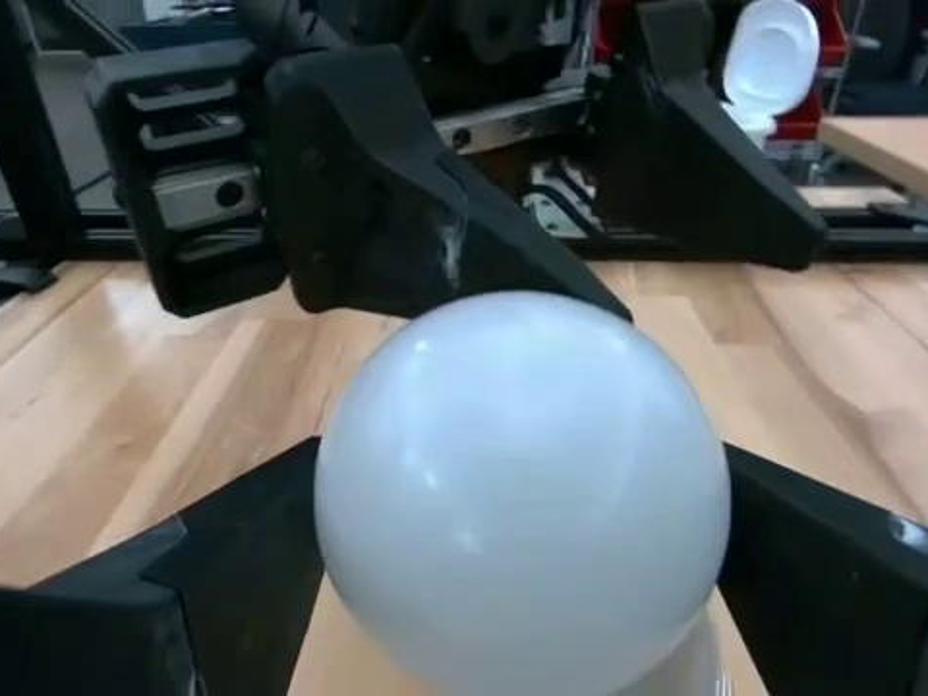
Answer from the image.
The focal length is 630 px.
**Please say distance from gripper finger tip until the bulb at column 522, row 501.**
0.032 meters

